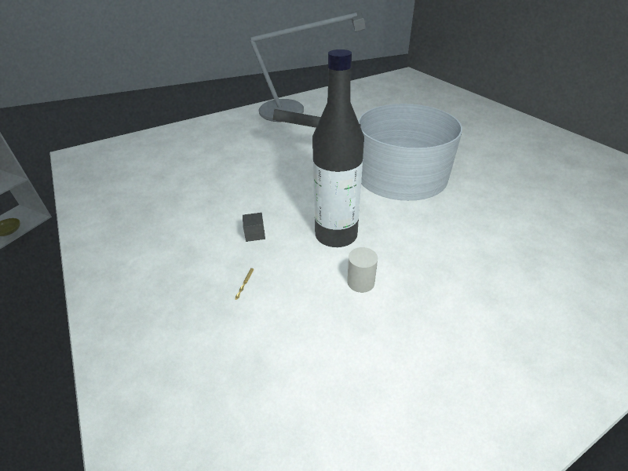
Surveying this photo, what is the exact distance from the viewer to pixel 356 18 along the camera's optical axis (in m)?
0.893

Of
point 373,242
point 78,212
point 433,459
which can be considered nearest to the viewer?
point 433,459

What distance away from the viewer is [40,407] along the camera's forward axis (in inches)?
49.86

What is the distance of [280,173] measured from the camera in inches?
32.84

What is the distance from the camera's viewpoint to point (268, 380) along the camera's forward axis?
18.52 inches

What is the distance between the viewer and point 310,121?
738mm

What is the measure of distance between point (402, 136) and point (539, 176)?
299 millimetres

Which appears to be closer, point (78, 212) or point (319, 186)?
point (319, 186)

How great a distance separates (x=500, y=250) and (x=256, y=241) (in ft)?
1.359

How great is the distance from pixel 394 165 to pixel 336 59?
273mm

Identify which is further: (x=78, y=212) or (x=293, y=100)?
(x=293, y=100)

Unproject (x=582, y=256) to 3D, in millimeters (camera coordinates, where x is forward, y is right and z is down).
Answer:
(620, 438, 34)

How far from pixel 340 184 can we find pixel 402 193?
21.7 centimetres

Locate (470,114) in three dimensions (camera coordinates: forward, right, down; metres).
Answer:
(1.041, 0.430, -0.333)

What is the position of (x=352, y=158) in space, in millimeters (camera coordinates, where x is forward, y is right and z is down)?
(542, 56, -111)

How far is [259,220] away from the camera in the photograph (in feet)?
2.145

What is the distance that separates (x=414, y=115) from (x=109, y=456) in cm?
78.6

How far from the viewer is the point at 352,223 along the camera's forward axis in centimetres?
62.7

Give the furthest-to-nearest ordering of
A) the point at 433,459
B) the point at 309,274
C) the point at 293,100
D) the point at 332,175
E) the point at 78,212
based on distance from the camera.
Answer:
the point at 293,100 → the point at 78,212 → the point at 309,274 → the point at 332,175 → the point at 433,459

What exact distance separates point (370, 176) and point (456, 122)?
0.201 meters

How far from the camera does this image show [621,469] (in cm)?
108.9

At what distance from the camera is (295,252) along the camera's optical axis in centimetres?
64.3
